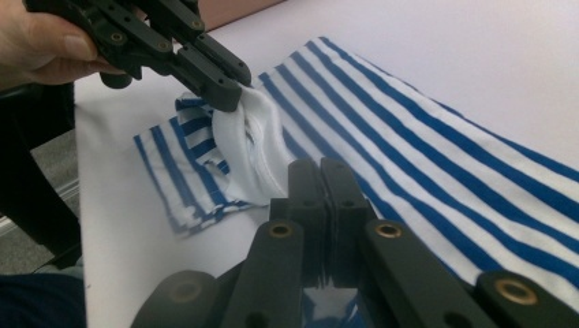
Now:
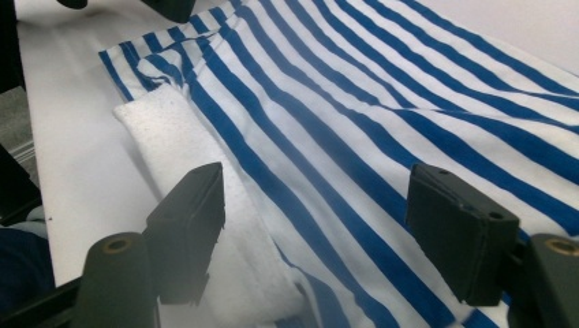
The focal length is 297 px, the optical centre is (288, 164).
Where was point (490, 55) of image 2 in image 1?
[460, 142]
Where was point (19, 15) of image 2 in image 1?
[76, 100]
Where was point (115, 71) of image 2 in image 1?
[145, 154]
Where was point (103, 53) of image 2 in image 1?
[136, 138]
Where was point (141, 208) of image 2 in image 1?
[157, 281]
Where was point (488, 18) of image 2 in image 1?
[464, 102]
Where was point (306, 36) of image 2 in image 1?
[302, 120]
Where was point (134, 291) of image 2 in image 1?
on the gripper
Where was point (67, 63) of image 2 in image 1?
[110, 144]
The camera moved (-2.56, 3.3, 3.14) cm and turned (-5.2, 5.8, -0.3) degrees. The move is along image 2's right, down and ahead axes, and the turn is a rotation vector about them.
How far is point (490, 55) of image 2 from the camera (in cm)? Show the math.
In image 1: (460, 142)
Lens distortion: small
Corrected for the turn = (460, 142) rotated by (5.2, -5.8, 0.3) degrees = (424, 117)
Disparity in x = 424 − 490 = -66 px
Pixels from centre = 424 − 288 = 136 px
Depth = (focal length × move right − pixels from centre × move ahead) / disparity = (297 × (-2.56) − 136 × 3.14) / (-66) = (-760.32 − 427.04) / (-66) = -1187.36 / (-66) = 18.0 cm
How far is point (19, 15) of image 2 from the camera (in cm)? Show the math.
In image 1: (76, 100)
Lens distortion: small
Corrected for the turn = (76, 100) rotated by (5.2, -5.8, 0.3) degrees = (21, 63)
Disparity in y = 63 − 15 = 48 px
Pixels from centre = 63 − 164 = -101 px
Depth = (focal length × move down − pixels from centre × move ahead) / disparity = (297 × 3.3 − (-101) × 3.14) / 48 = (980.1 − (-317.14)) / 48 = 1297.24 / 48 = 27.0 cm
